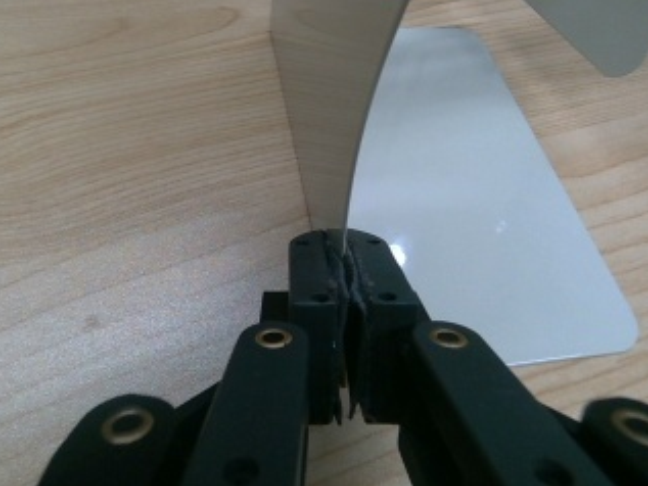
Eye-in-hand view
**The flat base plate at (x=481, y=203) is how far from the camera, in millimeters? Tell me briefly.**
Somewhere near 140 millimeters.

**Camera distance of the upright plate at (x=328, y=111), in millimeters? Tell me briefly.**
Close to 93 millimeters.

**Which is closer to the camera if you compare the spot at pixel (x=622, y=266) and the spot at pixel (x=432, y=39)? Answer in a sentence.**
The spot at pixel (x=622, y=266) is closer.

**What's the range from the camera to the spot at pixel (x=371, y=76), in millimeters? Answer in a sentence.**
It's 73 millimeters away.

**distance camera the spot at pixel (x=399, y=192)
(in millimeters) Tell me briefly.**
Estimated at 126 millimeters.

**I need to know: is the spot at pixel (x=552, y=254) over 80 millimeters from the camera? True or false?**
True

**depth from camera for the spot at pixel (x=432, y=111)
(in millimeters) Answer in a sentence.**
The depth is 161 millimeters.

